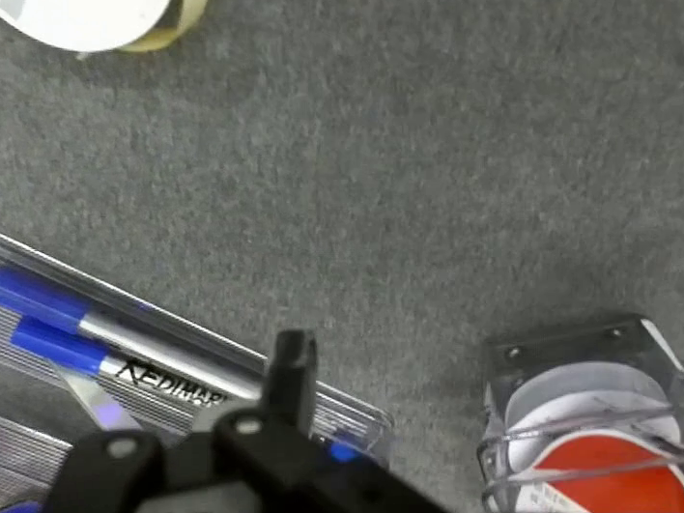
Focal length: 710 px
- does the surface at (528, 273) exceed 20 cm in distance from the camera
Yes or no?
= yes
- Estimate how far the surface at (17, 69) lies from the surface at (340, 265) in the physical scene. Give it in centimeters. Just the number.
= 16.4
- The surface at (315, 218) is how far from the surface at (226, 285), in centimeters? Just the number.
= 6.3
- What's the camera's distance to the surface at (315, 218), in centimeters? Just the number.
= 33.8
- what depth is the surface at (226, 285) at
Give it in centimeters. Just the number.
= 36.5
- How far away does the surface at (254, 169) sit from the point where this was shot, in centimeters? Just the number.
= 32.6
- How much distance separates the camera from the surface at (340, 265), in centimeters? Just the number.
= 35.2
